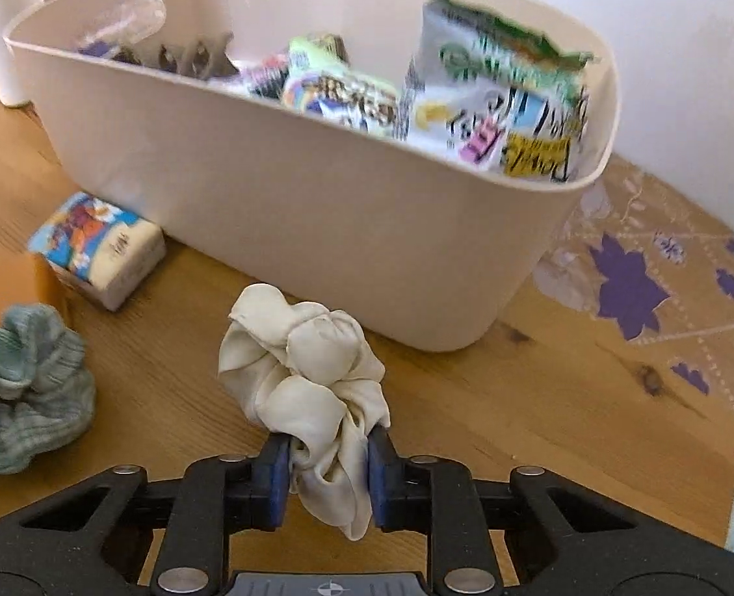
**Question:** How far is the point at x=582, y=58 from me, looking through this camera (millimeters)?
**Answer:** 188 millimeters, roughly.

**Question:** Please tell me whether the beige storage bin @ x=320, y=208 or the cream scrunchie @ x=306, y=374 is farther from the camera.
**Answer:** The beige storage bin is the farther one.

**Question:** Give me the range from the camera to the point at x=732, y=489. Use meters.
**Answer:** The point at x=732, y=489 sits about 0.200 meters away.

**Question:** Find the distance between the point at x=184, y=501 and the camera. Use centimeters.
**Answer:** Close to 7.4 centimeters.

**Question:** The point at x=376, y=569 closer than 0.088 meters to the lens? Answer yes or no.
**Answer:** No

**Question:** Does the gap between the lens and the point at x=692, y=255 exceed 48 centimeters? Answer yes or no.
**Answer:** No

